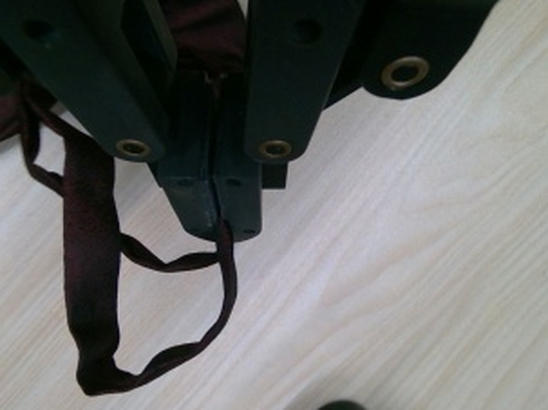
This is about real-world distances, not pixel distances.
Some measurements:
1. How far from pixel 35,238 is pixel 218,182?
0.115m
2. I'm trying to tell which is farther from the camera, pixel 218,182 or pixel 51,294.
Pixel 51,294
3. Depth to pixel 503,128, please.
0.185m
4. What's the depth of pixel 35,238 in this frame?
0.160m
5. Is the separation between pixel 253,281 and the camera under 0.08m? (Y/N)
N
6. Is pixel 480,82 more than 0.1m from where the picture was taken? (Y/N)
Y
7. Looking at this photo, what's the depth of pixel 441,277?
0.196m
